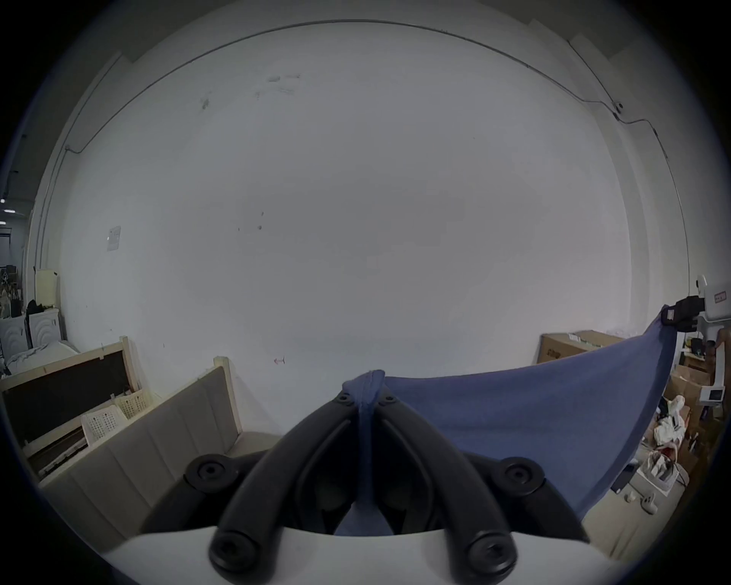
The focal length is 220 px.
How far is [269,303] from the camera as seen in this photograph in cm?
80.5

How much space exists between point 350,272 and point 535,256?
0.888 m

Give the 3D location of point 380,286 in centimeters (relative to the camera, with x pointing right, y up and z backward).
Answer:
(5.7, 2.5, -81.8)

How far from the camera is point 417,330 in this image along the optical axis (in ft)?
2.738

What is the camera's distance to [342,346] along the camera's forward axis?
82.7 cm

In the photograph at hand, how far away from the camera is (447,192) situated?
0.799 metres

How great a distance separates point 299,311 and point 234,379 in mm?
465

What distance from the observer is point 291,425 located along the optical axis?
0.838 metres

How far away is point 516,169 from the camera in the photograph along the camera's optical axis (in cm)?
79.1

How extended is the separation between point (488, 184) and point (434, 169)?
0.876 ft

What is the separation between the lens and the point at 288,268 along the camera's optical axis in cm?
80.0

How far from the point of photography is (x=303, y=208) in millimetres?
787

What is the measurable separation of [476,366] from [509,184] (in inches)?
34.19

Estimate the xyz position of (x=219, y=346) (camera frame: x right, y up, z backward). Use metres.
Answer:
(-0.652, -0.236, -0.804)

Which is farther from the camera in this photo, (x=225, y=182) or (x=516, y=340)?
(x=516, y=340)

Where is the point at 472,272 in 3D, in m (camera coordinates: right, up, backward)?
(0.441, 0.089, -0.826)

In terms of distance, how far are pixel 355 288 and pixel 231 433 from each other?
85.8cm

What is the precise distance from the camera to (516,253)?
0.825 meters

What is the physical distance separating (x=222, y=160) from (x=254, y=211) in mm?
365
